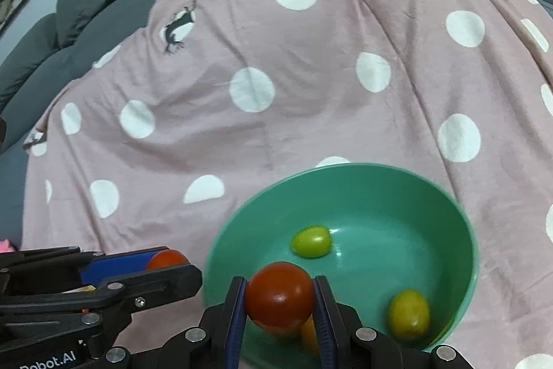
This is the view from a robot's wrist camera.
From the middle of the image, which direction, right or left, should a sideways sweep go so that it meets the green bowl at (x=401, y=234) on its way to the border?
right

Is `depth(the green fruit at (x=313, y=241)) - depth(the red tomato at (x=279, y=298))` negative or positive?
positive

